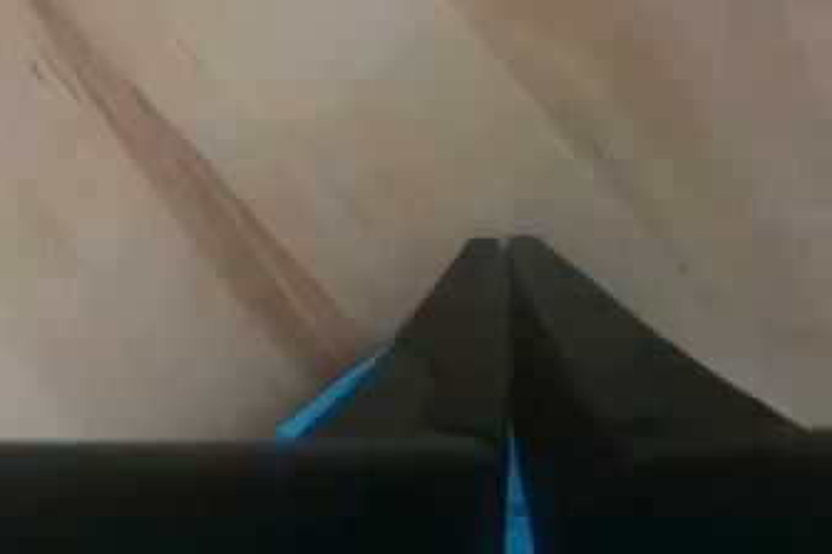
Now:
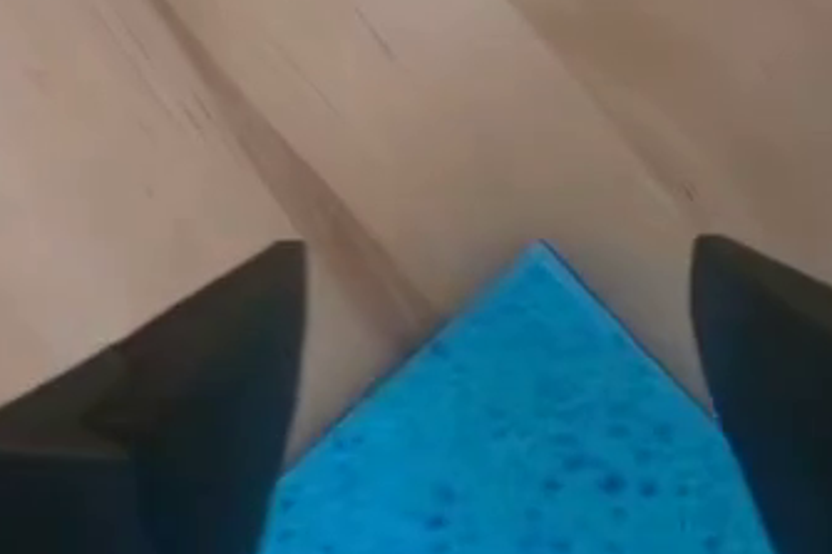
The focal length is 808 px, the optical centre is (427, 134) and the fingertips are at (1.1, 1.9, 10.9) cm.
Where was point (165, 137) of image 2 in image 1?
[9, 97]
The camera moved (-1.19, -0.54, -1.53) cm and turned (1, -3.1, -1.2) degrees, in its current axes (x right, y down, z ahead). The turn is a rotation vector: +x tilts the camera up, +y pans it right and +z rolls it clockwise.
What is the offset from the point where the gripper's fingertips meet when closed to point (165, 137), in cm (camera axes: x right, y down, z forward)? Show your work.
In image 1: (9, 97)
Lens distortion: small
Corrected for the turn = (9, 97) rotated by (-1, 3.1, 1.2) degrees = (64, 104)
Parallax in x = 64 - 165 = -101 px
Pixels from centre = 64 - 427 = -363 px
Depth = (focal length * move right - pixels from centre * move ahead) / parallax = (808 * (-1.19) - (-363) * (-1.53)) / (-101) = (-961.52 - 555.39) / (-101) = -1516.91 / (-101) = 15.0 cm
Right of the camera = (x - centre x) * depth / focal length = (165 - 427) * 15.0 / 808 = -4.9 cm
Down from the camera = (y - centre y) * depth / focal length = (137 - 134) * 15.0 / 808 = 0.1 cm
Offset = (right, down, depth) - fingertips = (-4.9, 0.1, 15.0) - (1.1, 1.9, 10.9) = (-6.0, -1.8, 4.1) cm
Would the fingertips close on that exact spot? no
